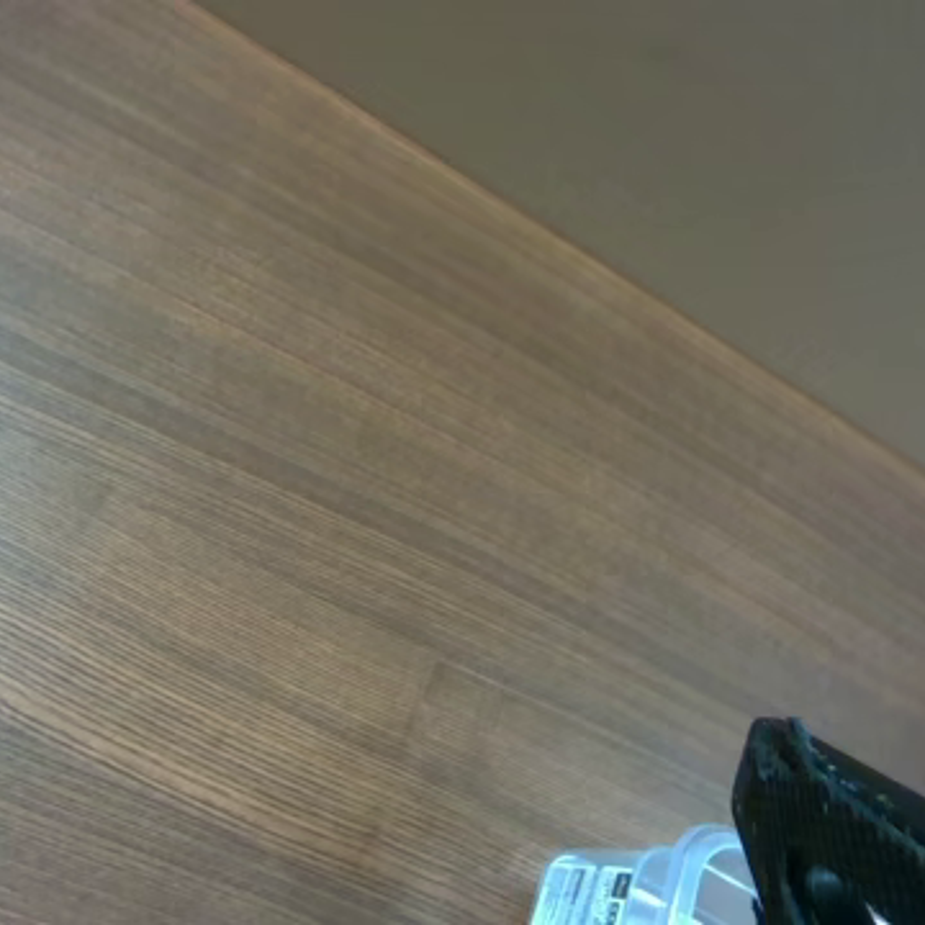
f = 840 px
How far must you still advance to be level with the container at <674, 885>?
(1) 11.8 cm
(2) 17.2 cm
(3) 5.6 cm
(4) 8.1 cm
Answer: (1) 11.8 cm
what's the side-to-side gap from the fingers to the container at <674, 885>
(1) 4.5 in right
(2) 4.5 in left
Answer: (1) 4.5 in right
